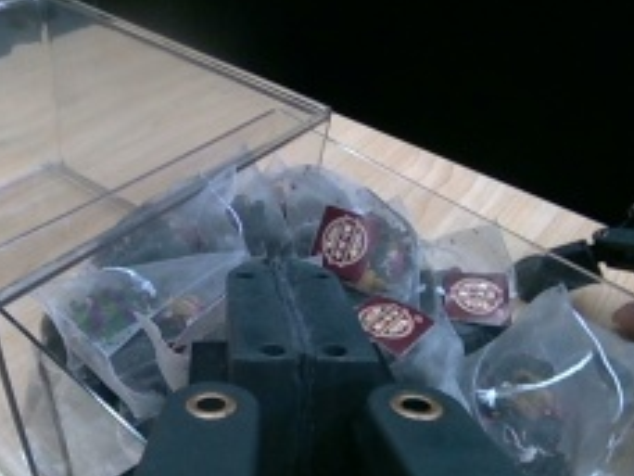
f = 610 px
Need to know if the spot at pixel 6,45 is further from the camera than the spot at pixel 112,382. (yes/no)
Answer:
Yes
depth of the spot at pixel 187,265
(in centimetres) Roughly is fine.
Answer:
16 cm
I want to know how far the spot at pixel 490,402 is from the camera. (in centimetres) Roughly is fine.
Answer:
16 cm
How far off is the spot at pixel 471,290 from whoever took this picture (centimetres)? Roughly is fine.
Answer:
21 cm
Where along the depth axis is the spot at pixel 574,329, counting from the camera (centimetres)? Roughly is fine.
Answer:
17 cm
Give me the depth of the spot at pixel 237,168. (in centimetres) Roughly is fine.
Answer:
20 cm
